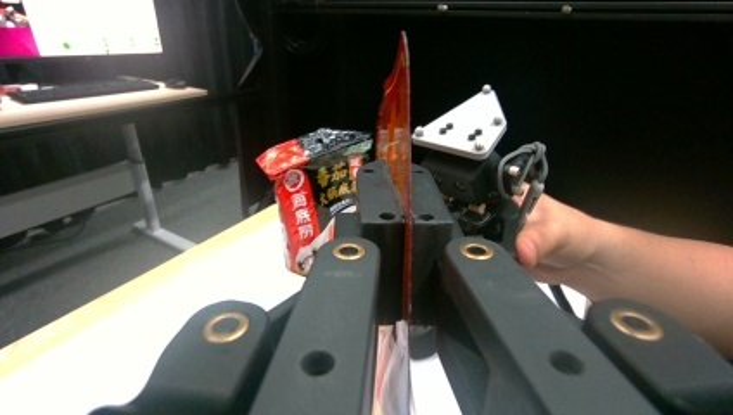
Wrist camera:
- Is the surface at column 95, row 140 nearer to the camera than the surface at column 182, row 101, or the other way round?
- the surface at column 182, row 101
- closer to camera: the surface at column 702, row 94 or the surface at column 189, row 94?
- the surface at column 702, row 94
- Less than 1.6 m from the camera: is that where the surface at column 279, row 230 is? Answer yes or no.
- yes
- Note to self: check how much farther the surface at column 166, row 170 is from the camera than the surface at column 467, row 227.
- approximately 2.10 m
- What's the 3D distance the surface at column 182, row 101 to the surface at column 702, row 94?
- approximately 1.42 m
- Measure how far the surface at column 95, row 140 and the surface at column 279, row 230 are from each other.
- approximately 1.81 m
